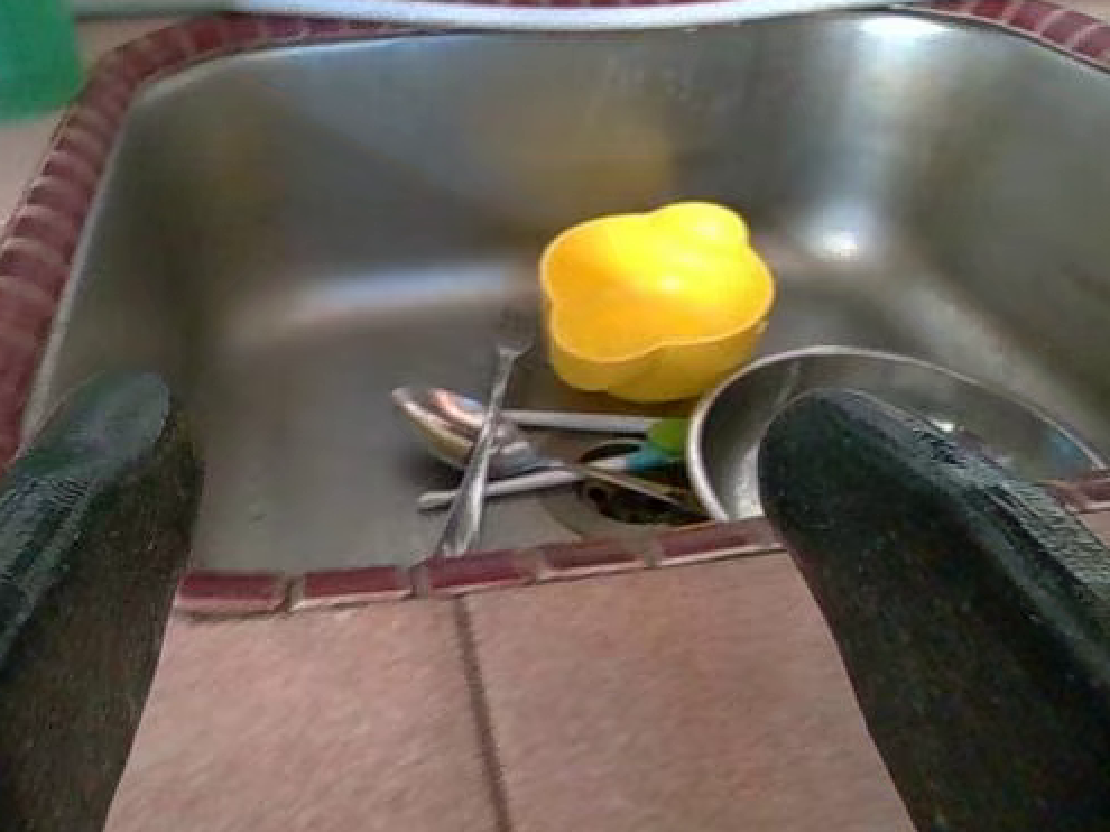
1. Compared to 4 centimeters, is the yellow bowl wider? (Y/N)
Y
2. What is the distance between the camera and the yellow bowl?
Estimated at 42.2 centimeters.
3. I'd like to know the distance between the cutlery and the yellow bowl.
About 10.7 centimeters.
